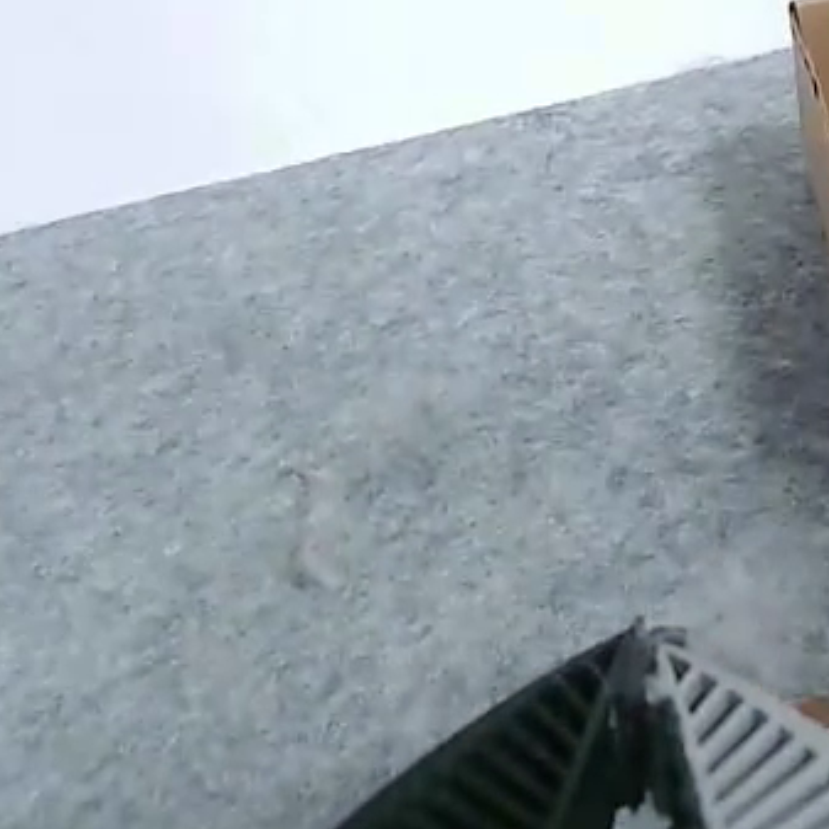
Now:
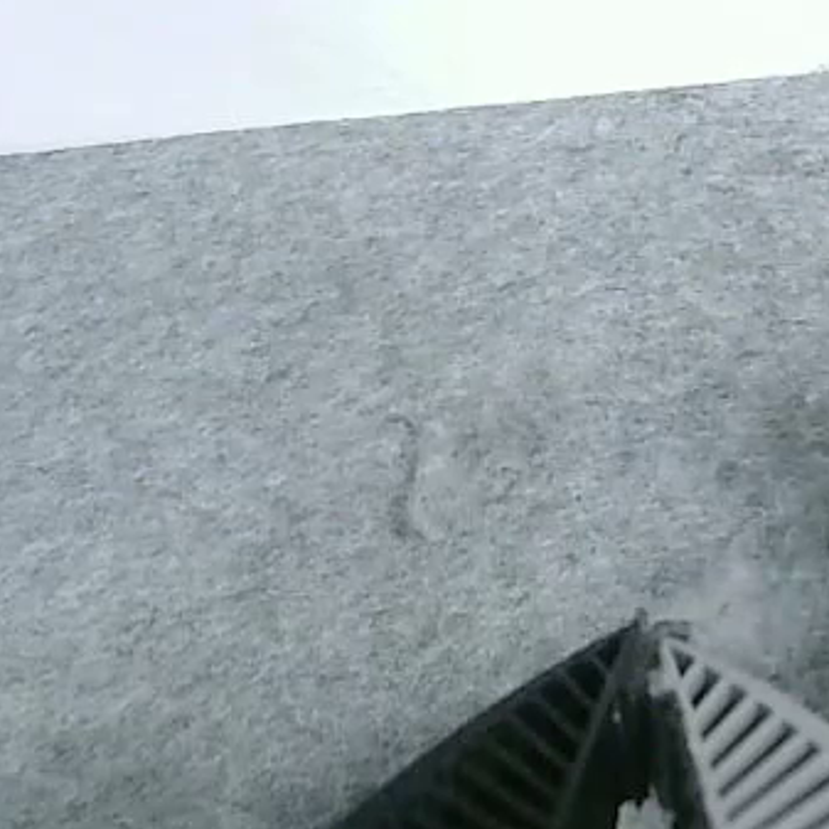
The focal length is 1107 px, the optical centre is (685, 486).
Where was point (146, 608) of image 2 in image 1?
[51, 697]
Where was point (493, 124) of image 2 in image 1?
[365, 167]
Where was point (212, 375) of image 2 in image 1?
[103, 454]
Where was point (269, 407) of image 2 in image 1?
[161, 478]
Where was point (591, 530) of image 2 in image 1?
[487, 554]
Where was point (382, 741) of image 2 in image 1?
[295, 795]
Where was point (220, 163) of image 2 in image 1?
[96, 243]
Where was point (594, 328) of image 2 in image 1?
[477, 355]
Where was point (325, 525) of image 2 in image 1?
[225, 587]
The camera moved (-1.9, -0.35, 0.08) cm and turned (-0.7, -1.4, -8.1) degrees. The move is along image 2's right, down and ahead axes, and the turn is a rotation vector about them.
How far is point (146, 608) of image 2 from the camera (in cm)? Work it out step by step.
In image 1: (51, 697)
Lens distortion: small
Without the rotation = (51, 697) rotated by (0.7, 1.4, 8.1) degrees = (65, 592)
Disparity in x = 65 - 146 = -81 px
Pixels from centre = 65 - 685 = -620 px
Depth = (focal length · move right - pixels from centre · move ahead) / disparity = (1107 · (-1.9) - (-620) · 0.08) / (-81) = (-2103.3 - (-49.6)) / (-81) = -2053.7 / (-81) = 25.4 cm
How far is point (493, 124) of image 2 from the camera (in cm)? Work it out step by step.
In image 1: (365, 167)
Lens distortion: small
Without the rotation = (365, 167) rotated by (0.7, 1.4, 8.1) degrees = (442, 114)
Disparity in x = 442 - 493 = -51 px
Pixels from centre = 442 - 685 = -243 px
Depth = (focal length · move right - pixels from centre · move ahead) / disparity = (1107 · (-1.9) - (-243) · 0.08) / (-51) = (-2103.3 - (-19.44)) / (-51) = -2083.86 / (-51) = 40.9 cm
